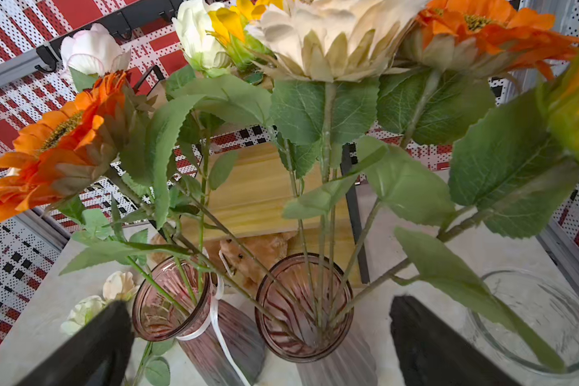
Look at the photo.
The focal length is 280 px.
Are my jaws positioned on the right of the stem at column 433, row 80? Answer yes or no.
no
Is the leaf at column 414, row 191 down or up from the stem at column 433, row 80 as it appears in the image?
down
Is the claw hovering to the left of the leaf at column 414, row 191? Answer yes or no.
yes
